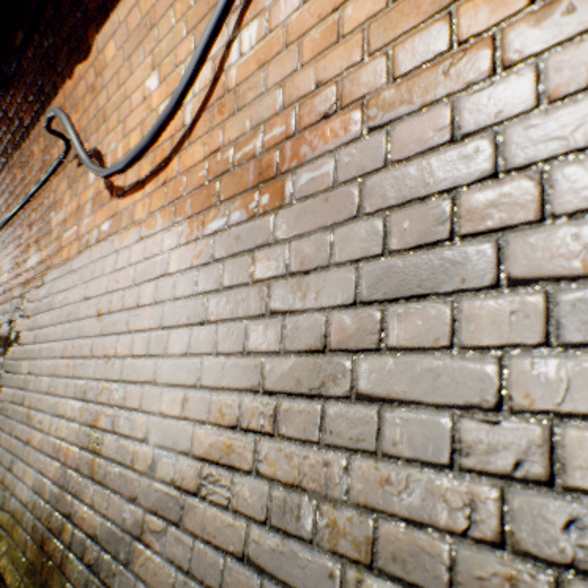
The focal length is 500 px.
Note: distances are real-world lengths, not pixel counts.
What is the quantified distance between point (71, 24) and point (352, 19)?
2349 mm

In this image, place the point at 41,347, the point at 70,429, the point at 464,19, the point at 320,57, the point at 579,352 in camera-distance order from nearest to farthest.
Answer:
1. the point at 579,352
2. the point at 464,19
3. the point at 320,57
4. the point at 70,429
5. the point at 41,347

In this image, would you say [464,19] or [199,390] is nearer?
[464,19]

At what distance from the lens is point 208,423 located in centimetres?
138

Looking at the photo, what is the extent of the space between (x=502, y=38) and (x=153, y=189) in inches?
58.2

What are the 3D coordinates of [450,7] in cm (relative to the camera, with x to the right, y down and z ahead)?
(30, -55, 93)

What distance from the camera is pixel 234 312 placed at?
1377 millimetres

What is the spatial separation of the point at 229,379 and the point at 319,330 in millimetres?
367

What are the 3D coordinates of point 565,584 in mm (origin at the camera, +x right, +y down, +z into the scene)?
(341, 362, 632)

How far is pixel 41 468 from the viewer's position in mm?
2539

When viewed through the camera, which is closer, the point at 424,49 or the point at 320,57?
the point at 424,49

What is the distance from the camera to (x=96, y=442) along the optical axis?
2.02 meters

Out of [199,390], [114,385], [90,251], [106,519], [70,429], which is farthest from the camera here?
[90,251]

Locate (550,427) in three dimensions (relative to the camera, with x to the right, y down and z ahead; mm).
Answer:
(349, 180, 677)

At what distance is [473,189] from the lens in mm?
834

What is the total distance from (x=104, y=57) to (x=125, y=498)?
2137 mm

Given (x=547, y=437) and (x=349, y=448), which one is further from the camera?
(x=349, y=448)

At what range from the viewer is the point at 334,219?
3.63 ft

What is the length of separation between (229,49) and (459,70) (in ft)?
3.22

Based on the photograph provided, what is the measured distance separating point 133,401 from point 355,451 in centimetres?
110

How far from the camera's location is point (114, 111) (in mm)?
2518

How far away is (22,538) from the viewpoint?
8.41ft

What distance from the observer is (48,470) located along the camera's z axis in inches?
96.5
